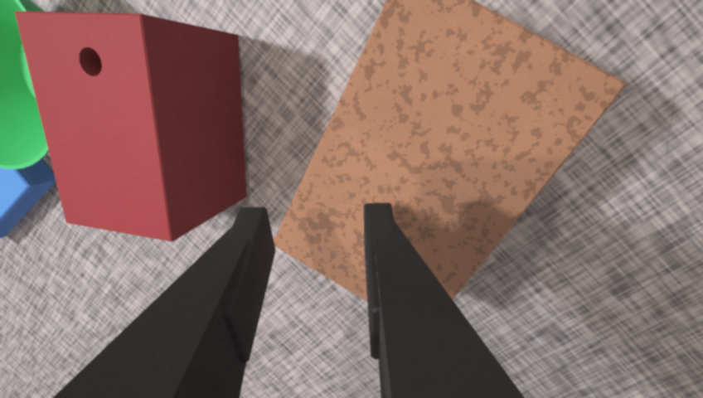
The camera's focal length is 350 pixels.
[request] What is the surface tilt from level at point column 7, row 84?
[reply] approximately 58 deg
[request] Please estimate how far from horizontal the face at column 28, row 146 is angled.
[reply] approximately 61 deg
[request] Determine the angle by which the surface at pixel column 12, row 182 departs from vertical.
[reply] approximately 90 deg
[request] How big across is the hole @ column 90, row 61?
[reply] approximately 0.9 cm
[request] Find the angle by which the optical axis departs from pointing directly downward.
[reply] approximately 23 deg
